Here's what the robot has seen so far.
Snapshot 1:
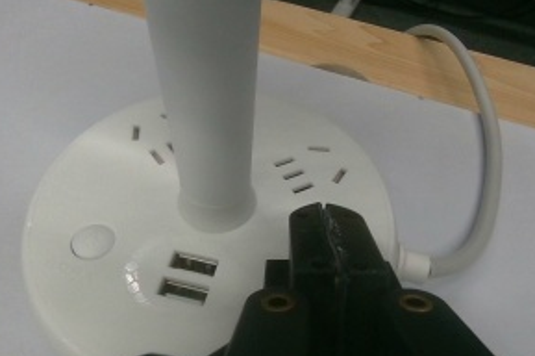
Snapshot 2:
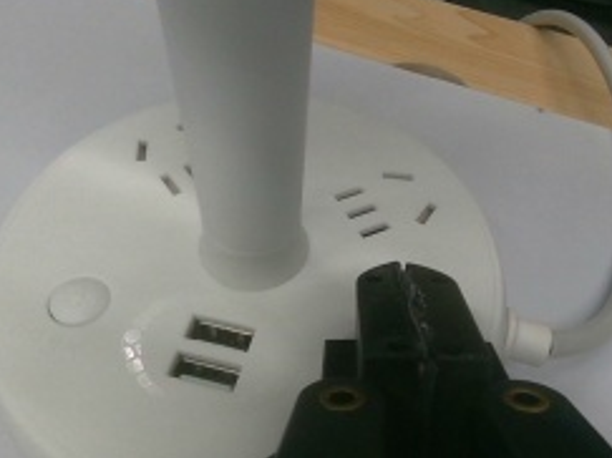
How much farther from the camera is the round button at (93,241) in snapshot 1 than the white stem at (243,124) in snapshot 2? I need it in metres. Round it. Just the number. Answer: 0.03
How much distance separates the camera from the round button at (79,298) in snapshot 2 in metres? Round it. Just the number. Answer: 0.12
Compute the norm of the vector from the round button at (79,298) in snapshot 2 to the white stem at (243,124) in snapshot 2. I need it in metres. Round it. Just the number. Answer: 0.06
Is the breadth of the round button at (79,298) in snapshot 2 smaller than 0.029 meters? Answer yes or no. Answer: Yes.
